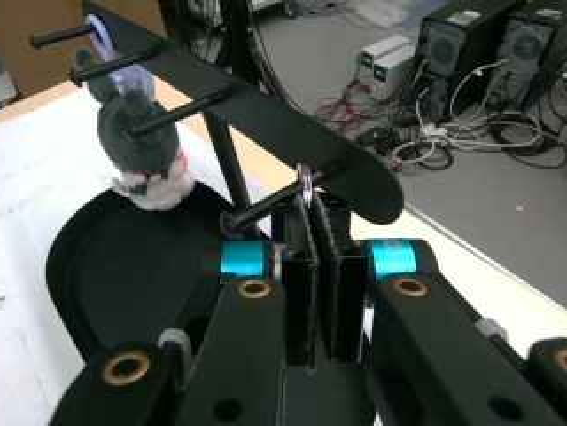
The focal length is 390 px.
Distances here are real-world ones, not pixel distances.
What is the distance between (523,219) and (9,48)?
205.9 cm

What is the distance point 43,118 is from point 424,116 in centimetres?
133.9

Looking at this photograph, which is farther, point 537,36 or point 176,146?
point 537,36

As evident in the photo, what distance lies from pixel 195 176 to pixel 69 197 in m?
0.135

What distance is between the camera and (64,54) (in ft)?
5.644

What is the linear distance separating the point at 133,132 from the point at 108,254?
0.762 ft

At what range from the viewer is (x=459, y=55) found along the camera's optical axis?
1.280 meters

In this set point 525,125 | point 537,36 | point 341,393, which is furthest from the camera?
point 525,125

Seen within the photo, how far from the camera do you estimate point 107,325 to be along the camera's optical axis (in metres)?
0.297

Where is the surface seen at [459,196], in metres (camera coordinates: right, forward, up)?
(0.559, 1.245, 0.053)

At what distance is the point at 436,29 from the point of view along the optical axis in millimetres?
1292

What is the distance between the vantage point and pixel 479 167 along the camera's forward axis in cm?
131.8

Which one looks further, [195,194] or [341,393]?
[195,194]

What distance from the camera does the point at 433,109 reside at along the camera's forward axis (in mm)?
1472

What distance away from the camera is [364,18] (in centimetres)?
219.9

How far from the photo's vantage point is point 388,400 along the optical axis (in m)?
0.068

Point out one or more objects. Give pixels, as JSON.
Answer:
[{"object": "small metal ring", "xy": [303, 183]}, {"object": "end peg", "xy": [266, 206]}]

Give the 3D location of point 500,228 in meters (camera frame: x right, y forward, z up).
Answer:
(0.636, 1.153, -0.045)
